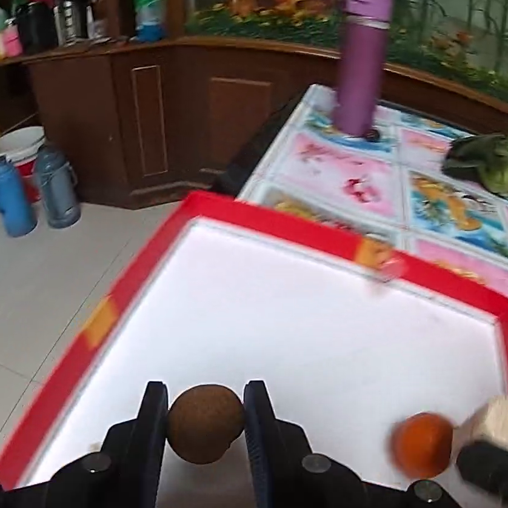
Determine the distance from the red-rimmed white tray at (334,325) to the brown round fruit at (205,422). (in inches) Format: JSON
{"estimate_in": 5.4}
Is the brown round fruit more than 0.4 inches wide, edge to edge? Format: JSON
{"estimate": true}
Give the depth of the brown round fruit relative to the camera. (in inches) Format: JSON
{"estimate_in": 4.0}
